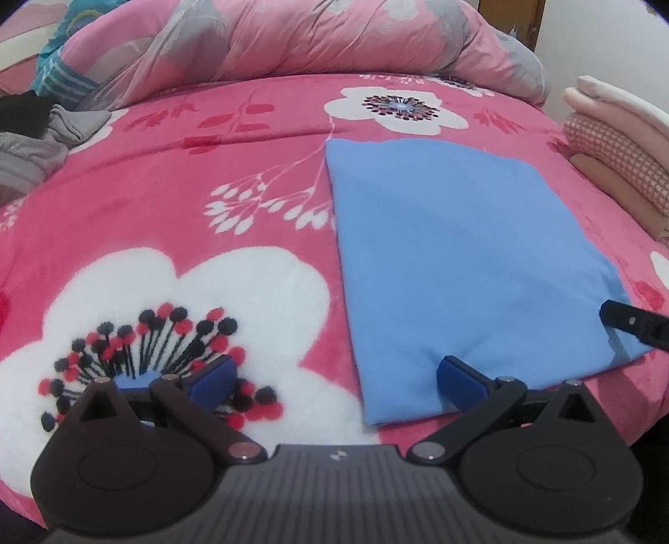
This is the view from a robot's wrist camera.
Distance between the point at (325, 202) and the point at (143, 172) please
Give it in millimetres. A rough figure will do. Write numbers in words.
two hundred eight millimetres
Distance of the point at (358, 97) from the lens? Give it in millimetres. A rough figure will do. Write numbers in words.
four hundred sixty-seven millimetres
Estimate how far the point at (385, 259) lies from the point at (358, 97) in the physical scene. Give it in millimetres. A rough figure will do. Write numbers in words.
four hundred twelve millimetres
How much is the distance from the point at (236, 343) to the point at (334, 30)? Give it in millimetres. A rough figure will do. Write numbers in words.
six hundred fifty millimetres
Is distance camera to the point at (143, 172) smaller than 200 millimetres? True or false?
false
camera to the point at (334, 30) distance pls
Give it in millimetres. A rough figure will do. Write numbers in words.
four hundred eighty-nine millimetres
